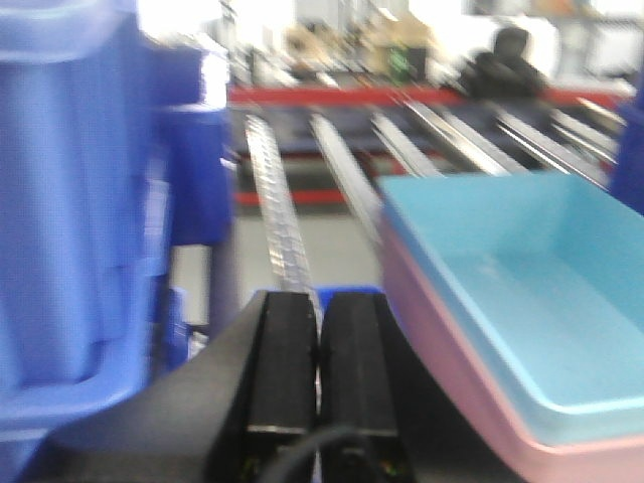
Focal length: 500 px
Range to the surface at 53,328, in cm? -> 22.2cm
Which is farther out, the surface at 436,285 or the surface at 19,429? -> the surface at 436,285
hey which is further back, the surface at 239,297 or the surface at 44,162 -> the surface at 239,297
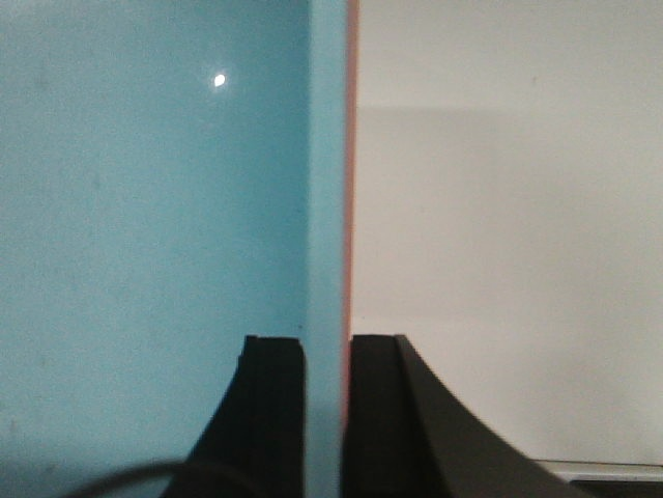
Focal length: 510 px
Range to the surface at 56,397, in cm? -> 20.0cm
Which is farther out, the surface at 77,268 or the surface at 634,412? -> the surface at 634,412
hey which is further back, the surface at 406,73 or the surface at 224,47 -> the surface at 406,73
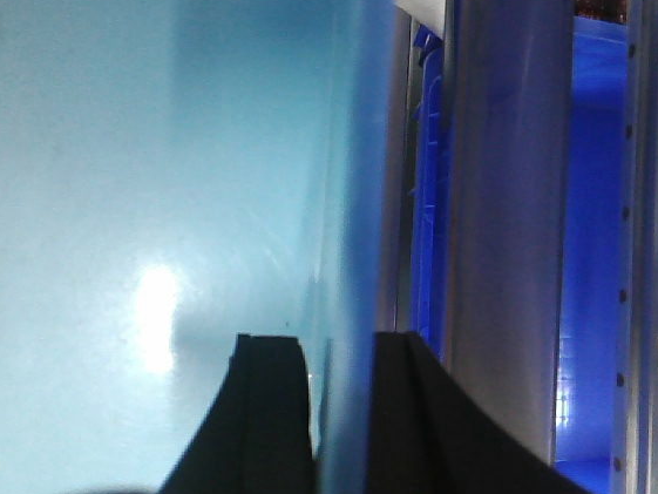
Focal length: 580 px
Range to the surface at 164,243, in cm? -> 17.2cm
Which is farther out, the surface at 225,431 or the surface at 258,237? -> the surface at 258,237
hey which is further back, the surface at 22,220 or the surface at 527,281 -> the surface at 527,281
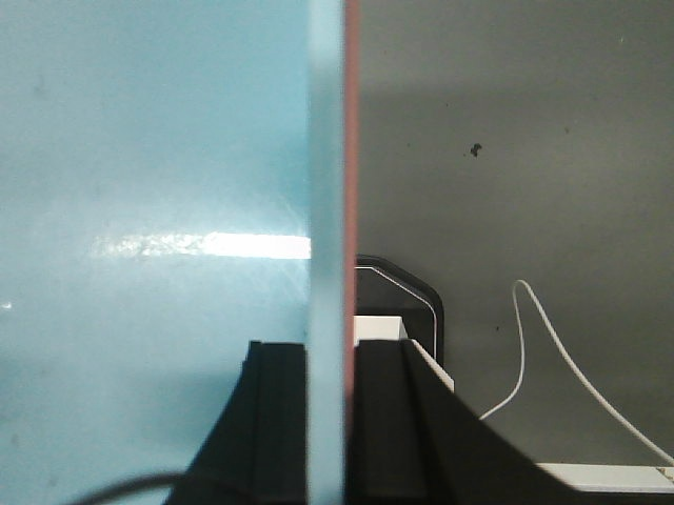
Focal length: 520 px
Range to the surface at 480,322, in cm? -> 97.9cm
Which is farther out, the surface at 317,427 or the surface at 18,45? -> the surface at 18,45
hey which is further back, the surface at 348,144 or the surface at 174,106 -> the surface at 174,106
